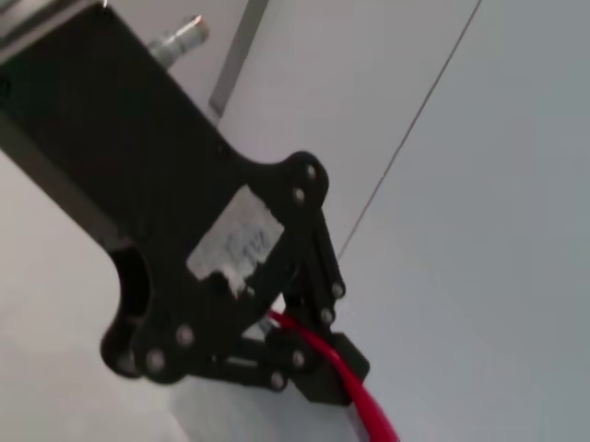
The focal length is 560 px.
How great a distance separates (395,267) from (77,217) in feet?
1.24

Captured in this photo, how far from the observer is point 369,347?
1.650 ft

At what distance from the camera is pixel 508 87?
1.379 feet

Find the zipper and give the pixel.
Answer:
[364, 410]

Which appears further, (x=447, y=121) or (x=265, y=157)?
(x=265, y=157)

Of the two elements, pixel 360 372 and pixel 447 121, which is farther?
pixel 447 121

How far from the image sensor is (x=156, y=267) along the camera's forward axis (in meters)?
0.13

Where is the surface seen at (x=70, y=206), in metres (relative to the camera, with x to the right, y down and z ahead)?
(-0.056, -0.004, 0.136)

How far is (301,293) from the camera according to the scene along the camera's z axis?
0.556ft

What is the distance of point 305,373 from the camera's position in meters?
0.16

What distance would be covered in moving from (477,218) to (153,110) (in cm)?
33.5

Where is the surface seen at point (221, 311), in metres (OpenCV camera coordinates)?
(-0.020, 0.023, 0.142)

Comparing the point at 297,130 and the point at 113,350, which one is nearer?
the point at 113,350

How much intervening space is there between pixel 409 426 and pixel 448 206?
18.0cm

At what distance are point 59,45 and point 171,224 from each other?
4.7 centimetres

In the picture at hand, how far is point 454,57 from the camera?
47.1cm

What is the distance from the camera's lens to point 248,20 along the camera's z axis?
800 millimetres

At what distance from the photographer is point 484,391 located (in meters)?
0.40
